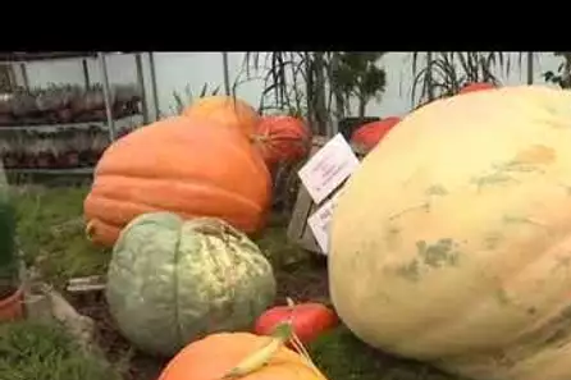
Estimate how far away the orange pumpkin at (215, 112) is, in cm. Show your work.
Edge pixels: (184, 108), (255, 130)
Actual size ≈ 16.3 cm
Apparent size = √((255 − 184)² + (130 − 108)²) = 74 px
Focal length ≈ 870 px
Distance from the camera = focal length × actual size / apparent size = 870 × 16.3 / 74 = 191.6 cm
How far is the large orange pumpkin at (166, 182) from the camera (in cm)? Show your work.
Edge pixels: (84, 199), (272, 183)
Actual size ≈ 30.9 cm
Apparent size = √((272 − 84)² + (199 − 183)²) = 189 px
Distance from the camera = focal length × actual size / apparent size = 870 × 30.9 / 189 = 142.2 cm
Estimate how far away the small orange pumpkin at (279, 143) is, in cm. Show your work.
Edge pixels: (255, 139), (309, 139)
Actual size ≈ 11.2 cm
Apparent size = 309 − 255 = 54 px
Distance from the camera = focal length × actual size / apparent size = 870 × 11.2 / 54 = 180.4 cm
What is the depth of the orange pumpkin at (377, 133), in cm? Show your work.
Edge pixels: (397, 116), (362, 151)
Actual size ≈ 9.8 cm
Apparent size = √((397 − 362)² + (151 − 116)²) = 49 px
Distance from the camera = focal length × actual size / apparent size = 870 × 9.8 / 49 = 174.0 cm
